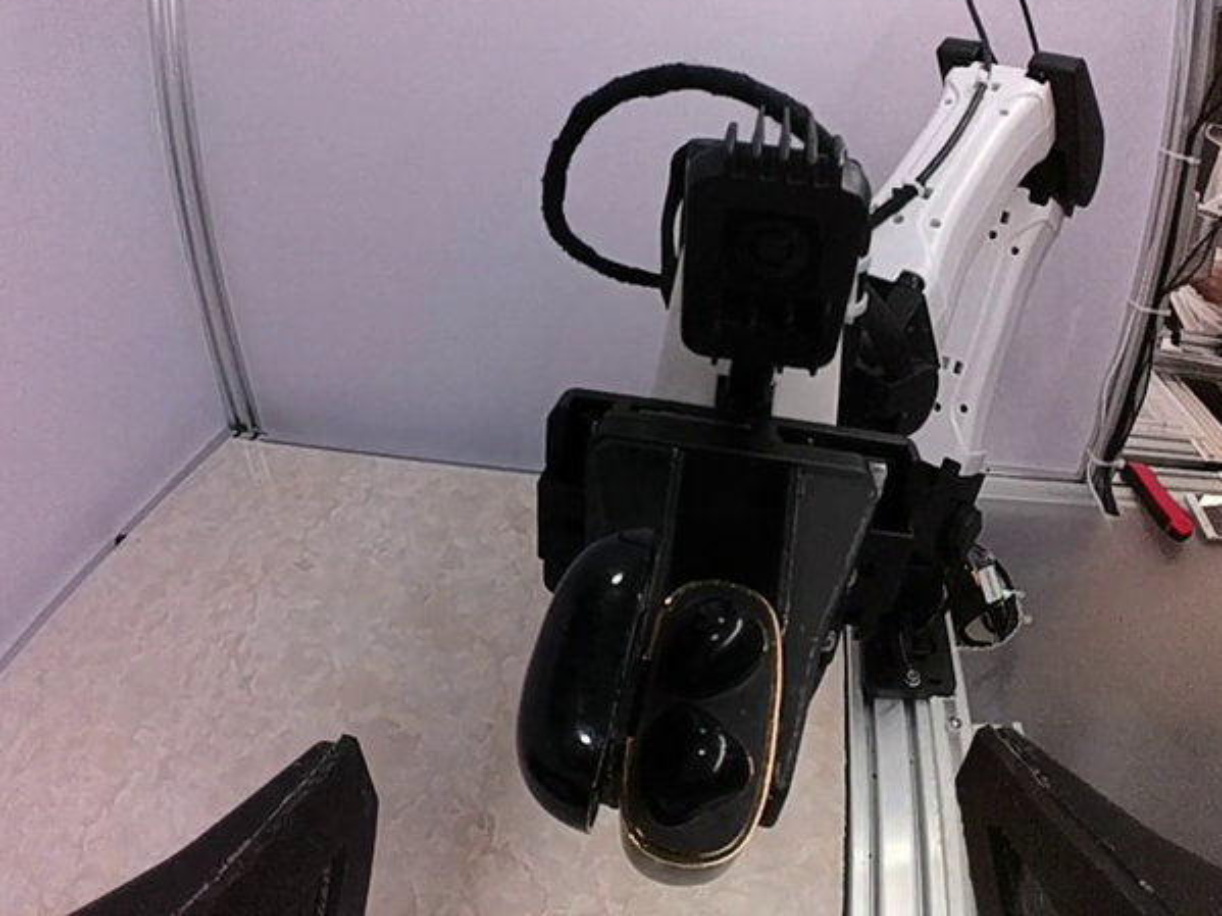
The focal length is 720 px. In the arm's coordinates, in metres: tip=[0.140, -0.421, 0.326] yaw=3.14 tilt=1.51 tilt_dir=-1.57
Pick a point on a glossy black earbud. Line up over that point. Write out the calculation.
Glossy black earbud: pixel (696, 764)
Spot straight below the gripper: (663, 787)
Offset right in the picture ≈ 0.005 m
Offset up in the picture ≈ 0.003 m
Picture right, in the arm's axes = (cos(yaw), sin(yaw)) = (cos(3.14), sin(3.14)) = (-1.000, 0.002)
Picture up, in the arm's axes = (-sin(yaw), cos(yaw)) = (-0.002, -1.000)
Move = offset right · picture right + offset up · picture up = 0.005 · (-1.000, 0.002) + 0.003 · (-0.002, -1.000) = (-0.005, -0.003) m
New position = tip + move = (0.140, -0.421) + (-0.005, -0.003) = (0.135, -0.424) m
Length of the move = √((-0.005)² + (-0.003)²) = 0.006 m
Lined up to begin with (within 0.02 m)? 0.006 < 0.02, so yes
